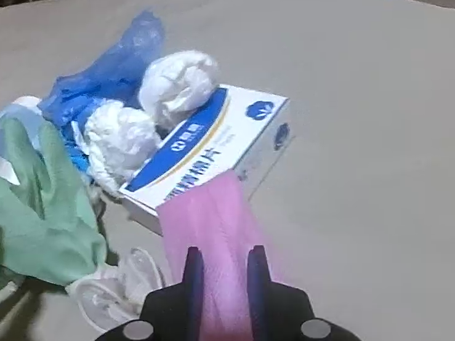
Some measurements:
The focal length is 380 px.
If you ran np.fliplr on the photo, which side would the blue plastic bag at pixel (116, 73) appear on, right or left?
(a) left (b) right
(b)

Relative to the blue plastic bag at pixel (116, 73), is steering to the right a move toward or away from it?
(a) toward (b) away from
(b)

